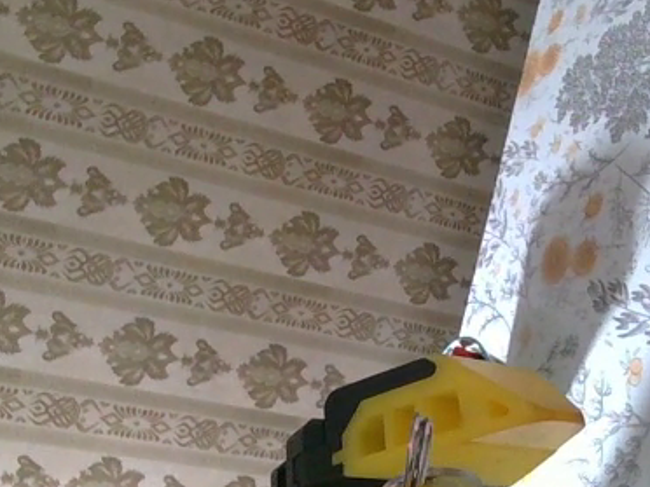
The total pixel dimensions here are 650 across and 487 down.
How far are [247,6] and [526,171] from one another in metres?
0.322

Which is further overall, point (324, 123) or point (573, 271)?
point (324, 123)

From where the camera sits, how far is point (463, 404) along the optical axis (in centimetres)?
16.5

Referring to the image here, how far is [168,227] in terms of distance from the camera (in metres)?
0.689

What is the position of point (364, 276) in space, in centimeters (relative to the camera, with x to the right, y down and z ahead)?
(4.3, 3.6, 72.7)

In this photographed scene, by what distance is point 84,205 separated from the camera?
673 mm

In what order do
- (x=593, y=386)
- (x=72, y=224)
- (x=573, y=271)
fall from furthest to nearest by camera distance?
1. (x=72, y=224)
2. (x=573, y=271)
3. (x=593, y=386)

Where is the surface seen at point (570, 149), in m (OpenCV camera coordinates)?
(0.199, -0.077, 0.539)

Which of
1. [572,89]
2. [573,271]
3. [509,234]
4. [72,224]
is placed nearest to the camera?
[573,271]

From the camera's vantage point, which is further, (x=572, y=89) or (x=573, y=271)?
(x=572, y=89)

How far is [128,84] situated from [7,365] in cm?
28.8

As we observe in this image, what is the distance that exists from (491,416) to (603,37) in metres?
0.460

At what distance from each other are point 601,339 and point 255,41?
449 mm

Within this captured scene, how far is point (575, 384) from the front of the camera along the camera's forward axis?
455 millimetres

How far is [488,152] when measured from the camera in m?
0.749

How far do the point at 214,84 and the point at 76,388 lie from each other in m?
0.324

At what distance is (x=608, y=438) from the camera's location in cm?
40.8

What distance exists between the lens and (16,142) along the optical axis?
66.0 cm

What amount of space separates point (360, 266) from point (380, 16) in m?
0.263

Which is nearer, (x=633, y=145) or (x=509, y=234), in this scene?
(x=633, y=145)

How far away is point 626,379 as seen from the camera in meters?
0.405

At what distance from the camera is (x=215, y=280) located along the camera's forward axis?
0.699m

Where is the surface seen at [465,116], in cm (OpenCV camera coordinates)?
(15.5, -14.0, 74.2)
